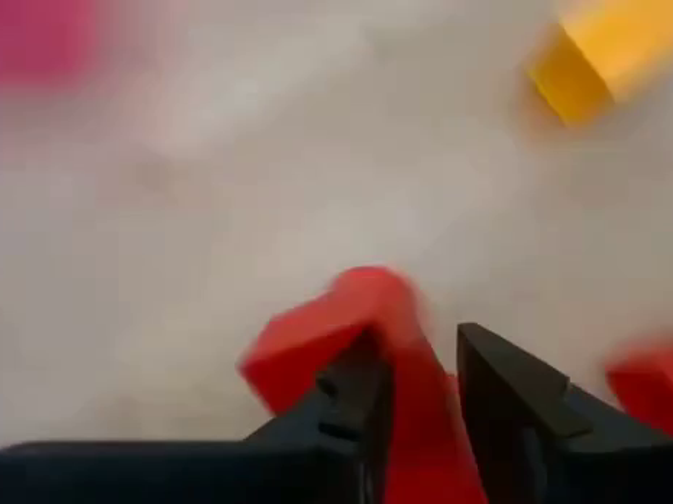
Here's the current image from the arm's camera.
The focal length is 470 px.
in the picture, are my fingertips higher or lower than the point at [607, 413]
higher
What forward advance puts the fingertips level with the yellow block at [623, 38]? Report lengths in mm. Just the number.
75
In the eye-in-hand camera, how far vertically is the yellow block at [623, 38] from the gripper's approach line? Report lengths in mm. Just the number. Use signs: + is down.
-74
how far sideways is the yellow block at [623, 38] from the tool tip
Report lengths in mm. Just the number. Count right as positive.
72
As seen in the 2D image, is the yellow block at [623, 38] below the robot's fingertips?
no
